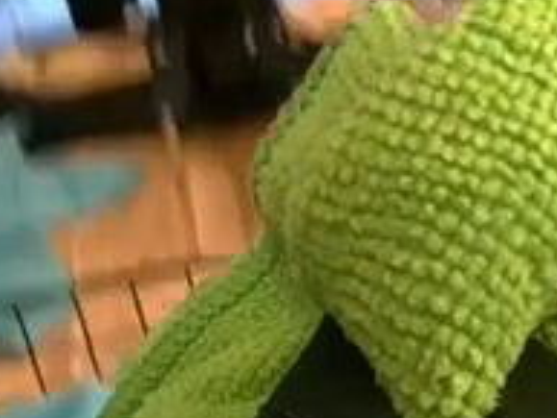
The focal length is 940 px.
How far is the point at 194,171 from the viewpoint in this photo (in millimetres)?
740

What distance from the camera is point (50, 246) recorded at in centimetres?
68.5

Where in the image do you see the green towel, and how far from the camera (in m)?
(454,379), 0.077 m

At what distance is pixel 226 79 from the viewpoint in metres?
0.77

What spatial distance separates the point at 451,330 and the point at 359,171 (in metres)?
0.02

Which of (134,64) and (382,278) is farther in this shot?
(134,64)

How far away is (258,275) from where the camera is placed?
0.361 ft

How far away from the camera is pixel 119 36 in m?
0.93

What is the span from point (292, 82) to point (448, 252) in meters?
0.71

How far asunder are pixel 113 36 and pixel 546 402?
89.5 centimetres

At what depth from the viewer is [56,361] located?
23.62 inches

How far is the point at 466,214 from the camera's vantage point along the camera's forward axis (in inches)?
3.14

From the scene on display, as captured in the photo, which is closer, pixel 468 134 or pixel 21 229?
pixel 468 134

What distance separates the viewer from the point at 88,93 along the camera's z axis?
82.1 cm

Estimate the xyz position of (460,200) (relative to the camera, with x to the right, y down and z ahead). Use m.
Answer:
(0.016, -0.001, 0.080)

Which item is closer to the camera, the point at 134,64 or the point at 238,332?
the point at 238,332

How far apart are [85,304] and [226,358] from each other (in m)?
0.55

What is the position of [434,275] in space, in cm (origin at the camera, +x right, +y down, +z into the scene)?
(1.3, 0.6, 7.9)
